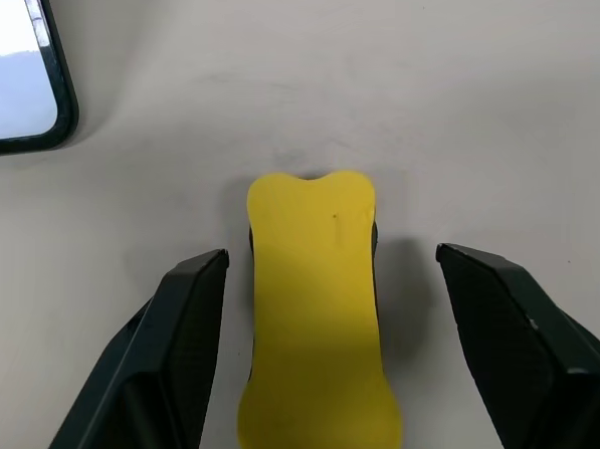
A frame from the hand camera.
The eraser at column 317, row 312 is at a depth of 8.9 centimetres.
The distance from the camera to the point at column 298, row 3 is 12.8 centimetres.
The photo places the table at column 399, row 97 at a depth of 12.7 centimetres.
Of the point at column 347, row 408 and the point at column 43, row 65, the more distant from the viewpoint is the point at column 43, row 65.
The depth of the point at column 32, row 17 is 10.7 centimetres.
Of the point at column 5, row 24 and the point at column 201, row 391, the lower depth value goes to the point at column 201, row 391.
